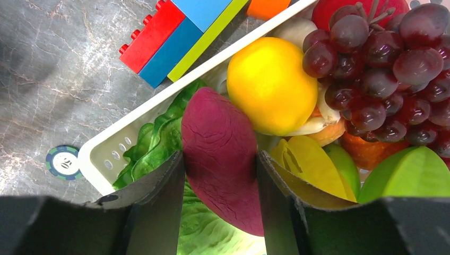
The magenta sweet potato sits, compared with the poker chip, to the right in the photo.
Looking at the white basket located at column 102, row 162, you'd find the gripper off to the right in this shot.
The way the magenta sweet potato must go, vertically in the frame, to land at the cabbage is down.
For the white basket located at column 102, row 162 to get to the cabbage, it must be dragged across the image to the right.
toward the poker chip, the camera-relative depth direction for the cabbage: farther
